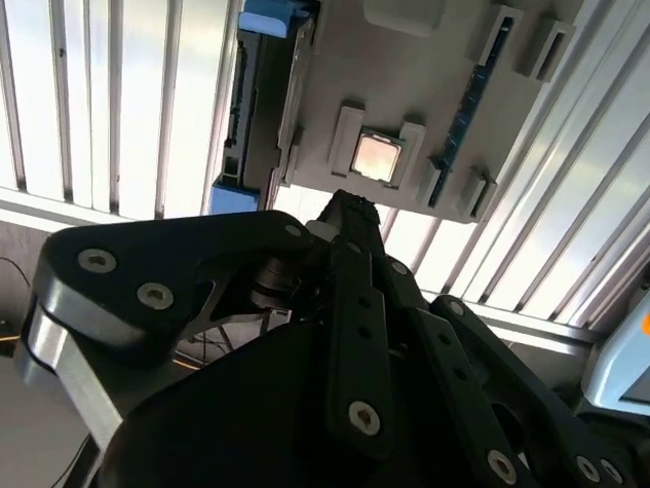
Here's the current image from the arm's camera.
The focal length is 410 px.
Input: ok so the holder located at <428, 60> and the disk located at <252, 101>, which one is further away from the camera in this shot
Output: That would be the holder.
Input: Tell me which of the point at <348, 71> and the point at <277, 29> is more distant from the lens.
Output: The point at <348, 71>, it's more distant.
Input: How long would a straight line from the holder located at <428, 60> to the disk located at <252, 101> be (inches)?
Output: Around 6.9in, point to point.
